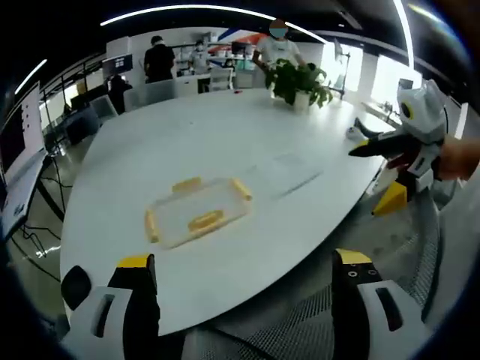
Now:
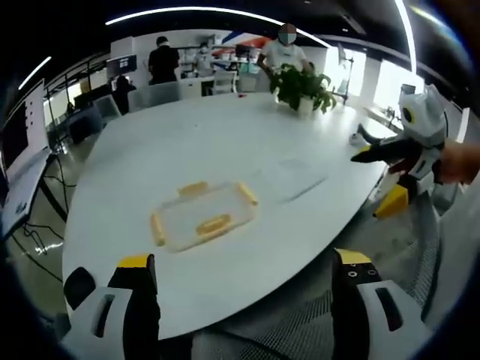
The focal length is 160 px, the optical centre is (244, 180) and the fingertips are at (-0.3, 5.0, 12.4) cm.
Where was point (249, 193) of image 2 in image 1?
[243, 188]
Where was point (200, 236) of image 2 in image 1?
[192, 232]
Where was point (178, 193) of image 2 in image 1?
[171, 190]
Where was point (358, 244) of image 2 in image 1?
[355, 241]
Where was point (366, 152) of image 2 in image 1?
[364, 146]
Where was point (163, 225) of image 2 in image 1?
[156, 222]
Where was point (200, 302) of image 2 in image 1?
[194, 299]
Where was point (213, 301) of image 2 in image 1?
[206, 296]
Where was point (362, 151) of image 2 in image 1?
[360, 146]
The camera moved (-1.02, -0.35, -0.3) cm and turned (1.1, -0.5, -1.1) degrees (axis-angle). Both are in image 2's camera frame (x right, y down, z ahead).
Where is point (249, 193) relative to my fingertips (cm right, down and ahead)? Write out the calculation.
Match in image 1: (243, 188)
Lens distortion: small
Corrected for the turn = (243, 188) rotated by (-1.1, 0.5, 1.1) degrees = (244, 191)
Parallax in x = 244 − 249 = -5 px, too small to triangulate
Depth ≈ 31.8 cm
Right of the camera = (x − centre x) × depth / focal length = (249 − 244) × 31.8 / 160 = 1.0 cm
Down from the camera = (y − centre y) × depth / focal length = (193 − 180) × 31.8 / 160 = 2.6 cm
From the fingertips = (right, down, depth) − fingertips = (1.0, 2.6, 31.8) − (-0.3, 5.0, 12.4) = (1.3, -2.4, 19.4) cm
Would closing now pinch that exact spot? no
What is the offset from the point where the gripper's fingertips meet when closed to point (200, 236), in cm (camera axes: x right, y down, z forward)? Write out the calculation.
Match in image 1: (192, 232)
Lens distortion: small
Corrected for the turn = (192, 232) rotated by (-1.1, 0.5, 1.1) degrees = (192, 234)
Parallax in x = 192 − 200 = -8 px, too small to triangulate
Depth ≈ 23.5 cm
Right of the camera ≈ -6.9 cm
Down from the camera ≈ 8.9 cm
From the fingertips = (right, down, depth) − fingertips = (-6.9, 8.9, 23.5) − (-0.3, 5.0, 12.4) = (-6.6, 3.9, 11.1) cm
Would closing now pinch that exact spot? no
